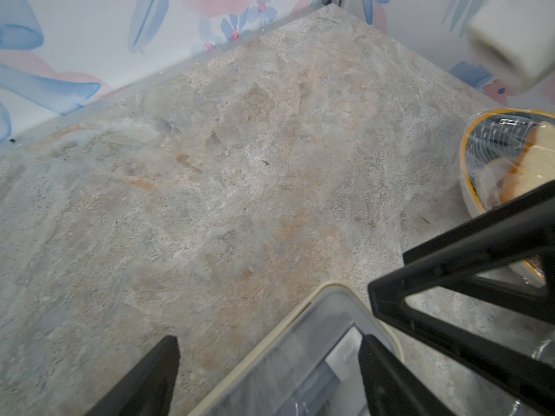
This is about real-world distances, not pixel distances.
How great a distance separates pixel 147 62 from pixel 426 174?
34.9cm

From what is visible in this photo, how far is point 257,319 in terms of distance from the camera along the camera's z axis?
170 millimetres

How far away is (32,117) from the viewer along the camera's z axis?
23.4cm

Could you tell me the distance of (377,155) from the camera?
0.854 feet

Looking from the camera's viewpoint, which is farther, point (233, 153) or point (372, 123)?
point (372, 123)

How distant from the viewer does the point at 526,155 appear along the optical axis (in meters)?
0.221

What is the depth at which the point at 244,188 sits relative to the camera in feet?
0.723

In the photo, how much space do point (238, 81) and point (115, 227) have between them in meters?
0.209

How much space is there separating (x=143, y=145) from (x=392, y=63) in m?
0.349

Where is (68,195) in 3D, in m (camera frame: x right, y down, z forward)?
(-0.180, -0.010, 0.195)

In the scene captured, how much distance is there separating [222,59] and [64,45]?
0.529ft

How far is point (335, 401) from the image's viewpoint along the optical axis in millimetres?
102

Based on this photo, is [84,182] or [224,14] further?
[224,14]

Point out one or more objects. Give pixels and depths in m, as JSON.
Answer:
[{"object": "lid", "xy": [306, 346], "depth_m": 0.110}]

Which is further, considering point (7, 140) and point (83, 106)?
point (83, 106)

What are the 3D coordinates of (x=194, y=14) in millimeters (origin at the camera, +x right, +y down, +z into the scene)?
(-104, -228, 293)

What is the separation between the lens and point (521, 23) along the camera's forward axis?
0.081 m

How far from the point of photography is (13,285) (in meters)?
0.160
